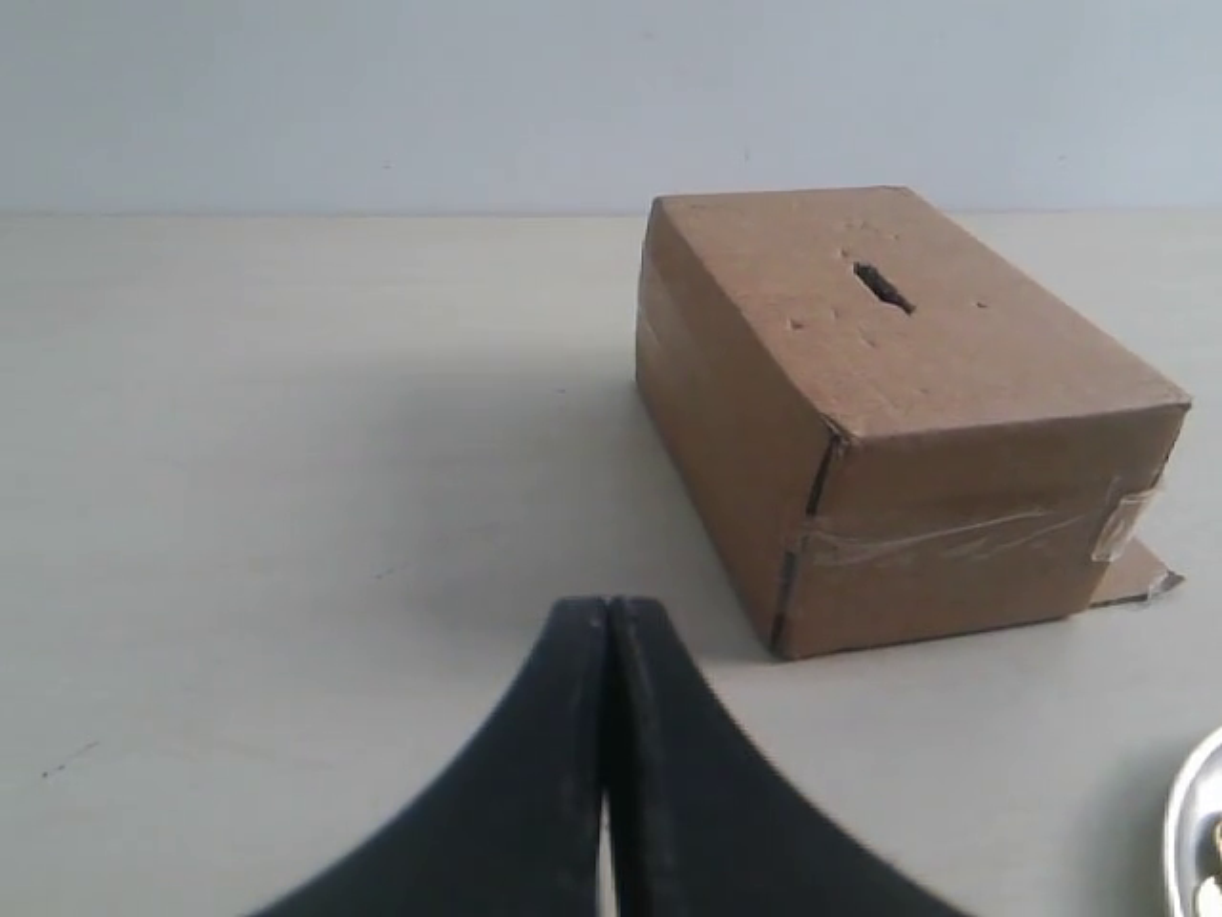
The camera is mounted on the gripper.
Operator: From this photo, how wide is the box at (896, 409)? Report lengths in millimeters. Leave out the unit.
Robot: 211
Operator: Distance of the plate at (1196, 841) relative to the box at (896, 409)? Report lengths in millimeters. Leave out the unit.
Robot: 158
